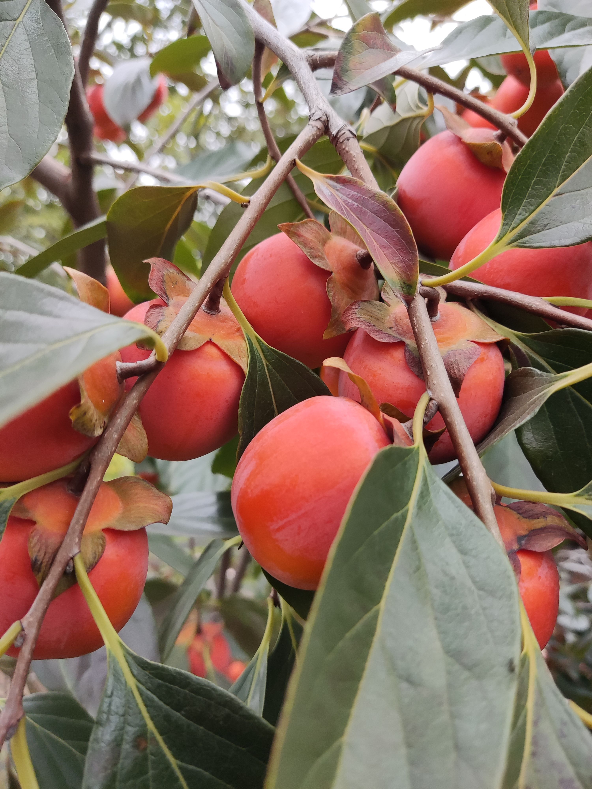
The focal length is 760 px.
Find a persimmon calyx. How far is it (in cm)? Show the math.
Pixel: (445, 332)
Edges: (346, 310), (502, 340)
Size in pixels = sqrt((502 - 346)^2 + (340 - 310)^2) = 159 px
True size: about 6.0 cm
Depth = focal length * true size / size in pixels = 760 * 6.0 / 159 = 28.7 cm
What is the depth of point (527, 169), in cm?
27.9
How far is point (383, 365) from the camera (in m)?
0.28
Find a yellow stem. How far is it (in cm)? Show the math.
Pixel: (469, 265)
Edges: (429, 286), (505, 245)
Size in pixels = sqrt((505 - 429)^2 + (286 - 245)^2) = 86 px
True size: about 3.3 cm
Depth = focal length * true size / size in pixels = 760 * 3.3 / 86 = 29.2 cm
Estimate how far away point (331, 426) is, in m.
0.24
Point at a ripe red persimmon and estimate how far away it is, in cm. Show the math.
Pixel: (302, 484)
Edges: (264, 568), (340, 398)
Size in pixels = sqrt((340 - 264)^2 + (568 - 398)^2) = 186 px
True size: about 6.0 cm
Depth = focal length * true size / size in pixels = 760 * 6.0 / 186 = 24.5 cm
